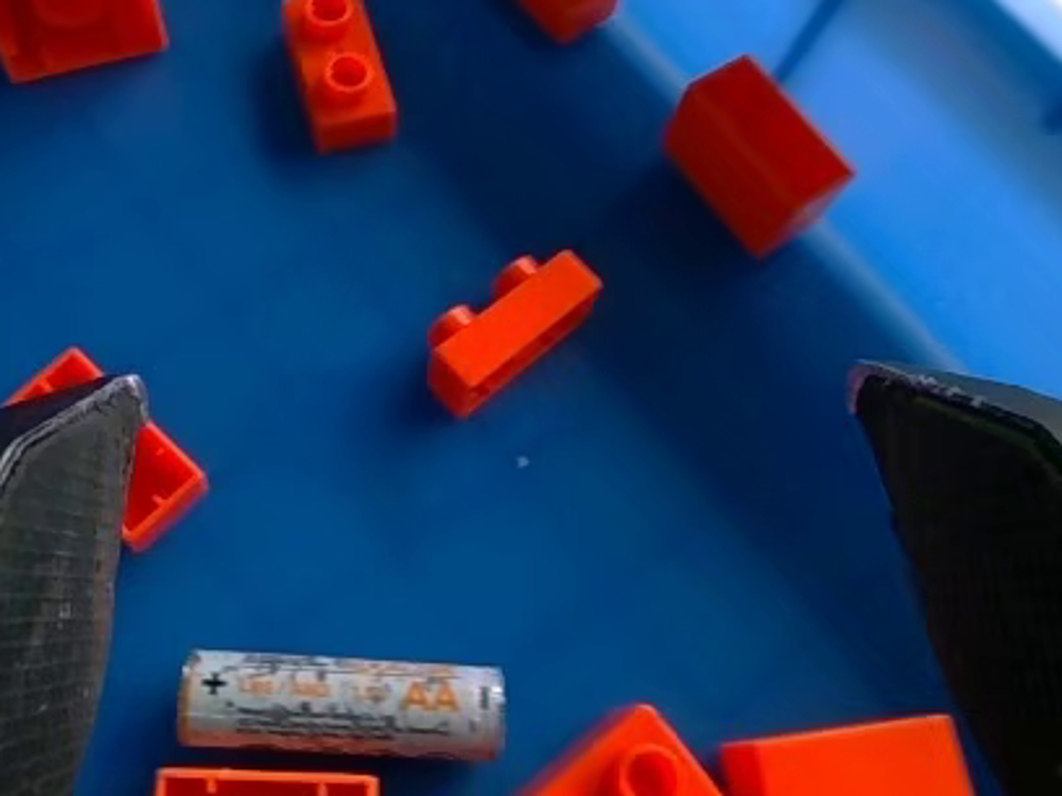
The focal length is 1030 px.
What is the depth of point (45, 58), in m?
0.197
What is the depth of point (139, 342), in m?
0.178
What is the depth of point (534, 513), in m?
0.170
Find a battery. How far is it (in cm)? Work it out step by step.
Position in the image: (337, 706)
Endpoints: (181, 696), (503, 714)
Apparent size = sqrt((503 - 181)^2 + (714 - 696)^2) = 323 px
Real size: about 4.6 cm
Distance from the camera = focal length * real size / apparent size = 1030 * 4.6 / 323 = 14.7 cm
